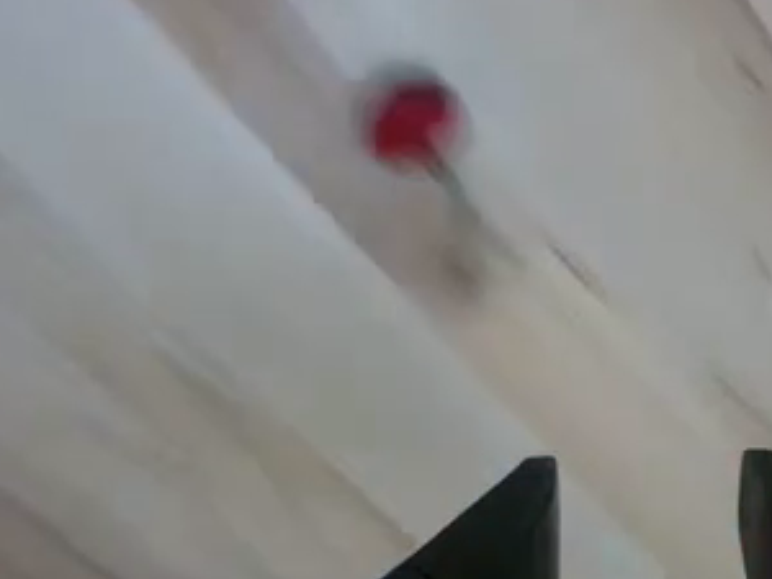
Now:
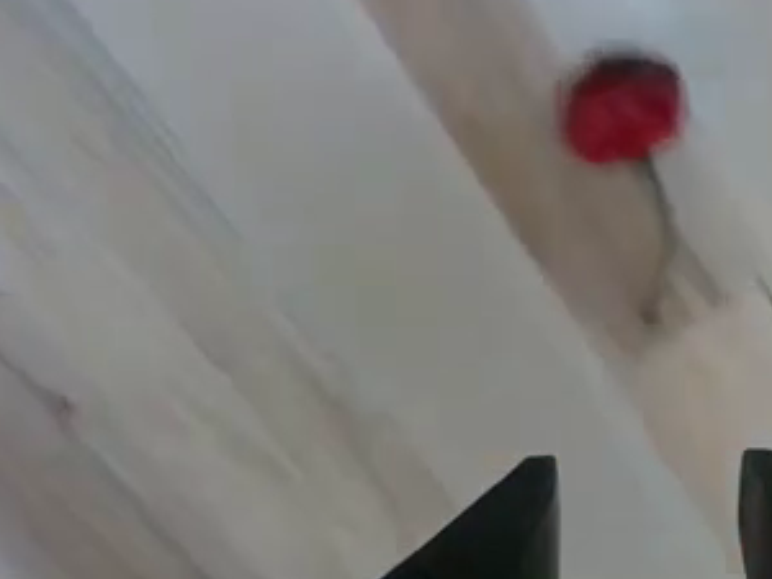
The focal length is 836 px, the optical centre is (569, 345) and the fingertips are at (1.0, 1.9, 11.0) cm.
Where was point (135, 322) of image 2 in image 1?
[19, 357]
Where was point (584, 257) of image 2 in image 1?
[402, 239]
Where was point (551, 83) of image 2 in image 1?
[350, 105]
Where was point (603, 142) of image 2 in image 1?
[402, 144]
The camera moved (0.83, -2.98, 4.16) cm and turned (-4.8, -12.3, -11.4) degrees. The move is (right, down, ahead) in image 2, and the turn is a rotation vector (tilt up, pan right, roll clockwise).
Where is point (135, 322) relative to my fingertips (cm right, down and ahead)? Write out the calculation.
Match in image 1: (19, 357)
Lens distortion: small
Corrected for the turn = (19, 357) rotated by (4.8, 12.3, 11.4) degrees = (258, 208)
Shift in x = 258 - 135 = 123 px
Pixels from centre = 258 - 569 = -311 px
Depth = (focal length * move right - pixels from centre * move ahead) / shift = (836 * 0.83 - (-311) * 4.16) / 123 = (693.88 - (-1293.76)) / 123 = 1987.64 / 123 = 16.2 cm
Right of the camera = (x - centre x) * depth / focal length = (135 - 569) * 16.2 / 836 = -8.4 cm
Down from the camera = (y - centre y) * depth / focal length = (322 - 345) * 16.2 / 836 = -0.4 cm
Offset = (right, down, depth) - fingertips = (-8.4, -0.4, 16.2) - (1.0, 1.9, 11.0) = (-9.4, -2.3, 5.2) cm
Is that point where the fingertips would close? no
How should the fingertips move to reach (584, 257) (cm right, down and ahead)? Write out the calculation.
Match in image 1: (402, 239)
Lens distortion: small
Corrected for the turn = (402, 239) rotated by (4.8, 12.3, 11.4) degrees = (612, 156)
Shift in y = 156 - 257 = -101 px
Pixels from centre = 156 - 345 = -189 px
Depth = (focal length * move down - pixels from centre * move ahead) / shift = (836 * (-2.98) - (-189) * 4.16) / (-101) = (-2491.28 - (-786.24)) / (-101) = -1705.04 / (-101) = 16.9 cm
Right of the camera = (x - centre x) * depth / focal length = (584 - 569) * 16.9 / 836 = 0.3 cm
Down from the camera = (y - centre y) * depth / focal length = (257 - 345) * 16.9 / 836 = -1.8 cm
Offset = (right, down, depth) - fingertips = (0.3, -1.8, 16.9) - (1.0, 1.9, 11.0) = (-0.7, -3.7, 5.9) cm
Is that point where the fingertips would close? no
